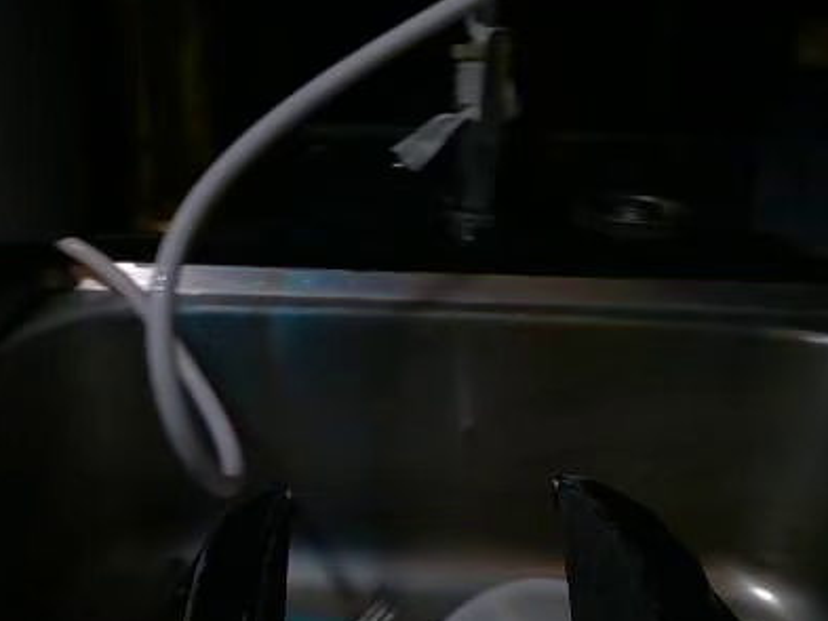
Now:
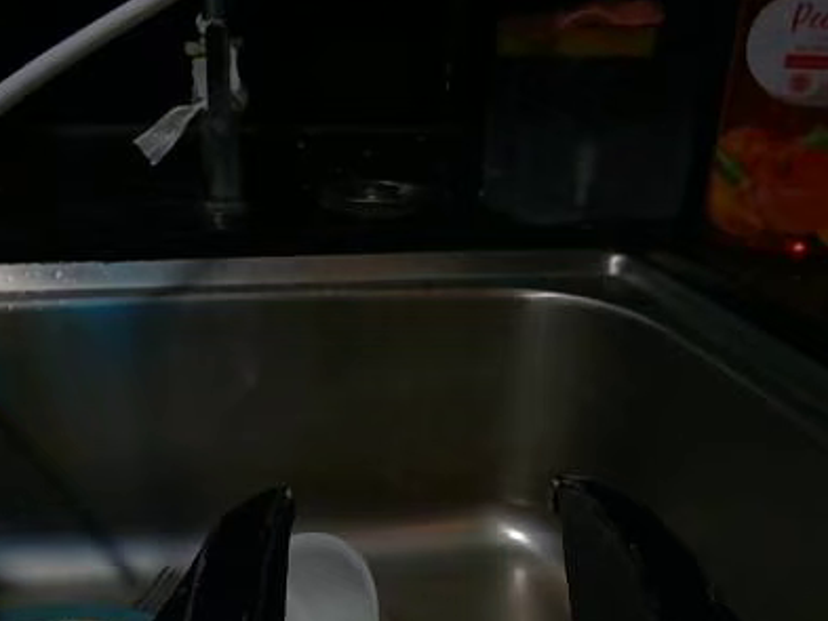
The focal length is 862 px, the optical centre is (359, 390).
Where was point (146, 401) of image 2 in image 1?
[381, 415]
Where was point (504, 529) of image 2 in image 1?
[747, 585]
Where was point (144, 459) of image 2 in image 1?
[371, 473]
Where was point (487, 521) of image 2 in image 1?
[726, 573]
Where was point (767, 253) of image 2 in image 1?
out of view
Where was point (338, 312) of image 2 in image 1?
[591, 341]
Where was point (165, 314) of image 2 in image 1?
[410, 330]
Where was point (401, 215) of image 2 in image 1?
[662, 237]
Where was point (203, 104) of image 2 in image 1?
[472, 112]
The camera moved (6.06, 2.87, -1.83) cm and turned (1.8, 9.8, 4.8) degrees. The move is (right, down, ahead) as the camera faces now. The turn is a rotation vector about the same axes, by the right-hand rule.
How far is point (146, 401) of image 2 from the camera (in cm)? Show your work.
Same point in image 1: (381, 415)
Lens distortion: small
Corrected for the turn = (381, 415) rotated by (-1.8, -9.8, -4.8) degrees = (236, 447)
Shift in x = 236 - 146 = 90 px
Pixels from centre = 236 - 359 = -123 px
Depth = (focal length · move right - pixels from centre · move ahead) / shift = (862 · 6.06 - (-123) · (-1.83)) / 90 = (5223.72 - 225.09) / 90 = 4998.63 / 90 = 55.5 cm
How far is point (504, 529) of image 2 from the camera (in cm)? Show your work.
Same point in image 1: (747, 585)
Lens distortion: small
Corrected for the turn = (747, 585) rotated by (-1.8, -9.8, -4.8) degrees = (598, 576)
Shift in x = 598 - 504 = 94 px
Pixels from centre = 598 - 359 = 239 px
Depth = (focal length · move right - pixels from centre · move ahead) / shift = (862 · 6.06 - 239 · (-1.83)) / 94 = (5223.72 - (-437.37)) / 94 = 5661.09 / 94 = 60.2 cm
